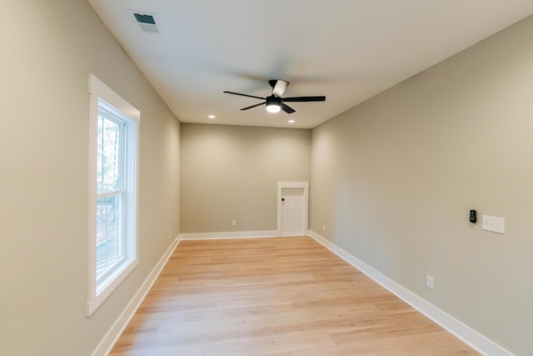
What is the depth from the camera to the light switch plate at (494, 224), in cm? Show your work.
Opposite edges: (481, 222), (505, 226)
Actual size parallel to the image plane: about 19.5 cm
Size in pixels = sqrt((505 - 481)^2 + (226 - 222)^2) = 24 px
Focal length: about 240 px
Distance = focal length * actual size / size in pixels = 240 * 19.5 / 24 = 195.0 cm
